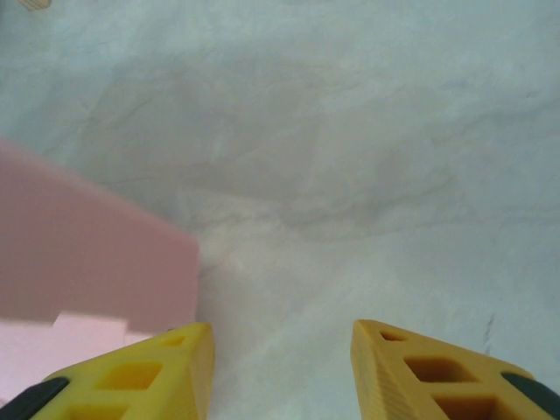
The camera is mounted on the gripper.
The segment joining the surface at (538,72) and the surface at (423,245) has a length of 0.103 meters.
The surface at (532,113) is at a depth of 0.166 meters.
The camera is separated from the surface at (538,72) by 0.169 meters.
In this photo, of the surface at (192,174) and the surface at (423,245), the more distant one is the surface at (192,174).
